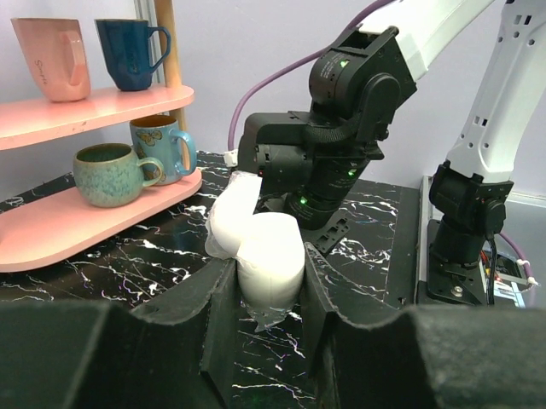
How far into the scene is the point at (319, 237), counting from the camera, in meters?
0.374 meters
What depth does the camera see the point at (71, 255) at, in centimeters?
47.2 centimeters
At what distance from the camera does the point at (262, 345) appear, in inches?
14.5 inches
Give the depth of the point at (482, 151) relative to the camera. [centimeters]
39.0 centimeters
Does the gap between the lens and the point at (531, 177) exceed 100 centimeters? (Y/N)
N
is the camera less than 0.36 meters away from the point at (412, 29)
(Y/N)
Y
